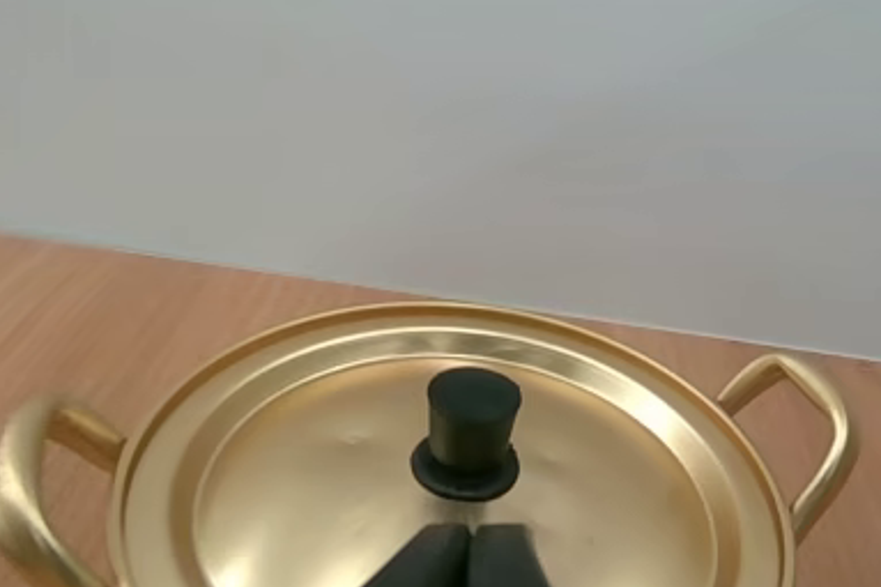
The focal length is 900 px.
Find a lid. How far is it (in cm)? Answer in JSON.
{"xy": [272, 484], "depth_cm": 22.2}
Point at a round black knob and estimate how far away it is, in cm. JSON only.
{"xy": [468, 456], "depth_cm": 22.0}
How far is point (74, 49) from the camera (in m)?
0.370
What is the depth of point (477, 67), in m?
0.376
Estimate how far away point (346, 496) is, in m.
0.221
